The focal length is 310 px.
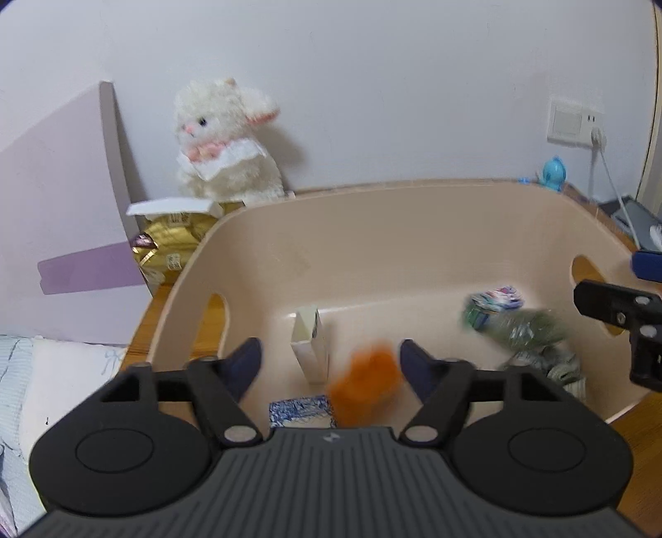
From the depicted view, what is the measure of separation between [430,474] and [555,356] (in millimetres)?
217

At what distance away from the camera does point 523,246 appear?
249 mm

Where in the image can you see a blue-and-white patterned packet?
(300,410)

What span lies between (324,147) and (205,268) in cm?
35.1

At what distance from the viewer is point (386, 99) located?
42.4 centimetres

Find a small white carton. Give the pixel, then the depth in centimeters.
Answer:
[310,348], 20.2 centimeters

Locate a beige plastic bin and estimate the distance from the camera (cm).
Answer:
(393, 232), 25.1 cm

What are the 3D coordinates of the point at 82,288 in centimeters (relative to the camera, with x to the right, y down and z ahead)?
(-53.3, 4.1, 50.2)

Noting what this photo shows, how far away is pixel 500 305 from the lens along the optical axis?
0.242 m

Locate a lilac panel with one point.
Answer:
[54,207]

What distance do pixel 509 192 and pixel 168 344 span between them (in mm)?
270

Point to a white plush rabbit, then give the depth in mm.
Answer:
[226,141], 361 mm

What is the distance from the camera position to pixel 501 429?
0.055 m

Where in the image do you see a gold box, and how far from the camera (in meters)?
[174,236], 0.334 meters

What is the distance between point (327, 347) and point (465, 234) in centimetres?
15.5

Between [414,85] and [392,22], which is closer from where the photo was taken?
[392,22]

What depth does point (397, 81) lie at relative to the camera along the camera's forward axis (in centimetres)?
40.5

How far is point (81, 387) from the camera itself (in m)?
0.498

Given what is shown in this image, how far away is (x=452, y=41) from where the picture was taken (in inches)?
13.99

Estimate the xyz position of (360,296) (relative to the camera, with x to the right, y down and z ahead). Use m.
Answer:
(0.026, 0.025, 0.291)

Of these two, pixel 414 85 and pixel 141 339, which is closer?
pixel 141 339

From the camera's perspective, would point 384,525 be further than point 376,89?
No

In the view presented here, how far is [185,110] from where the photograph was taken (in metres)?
0.333
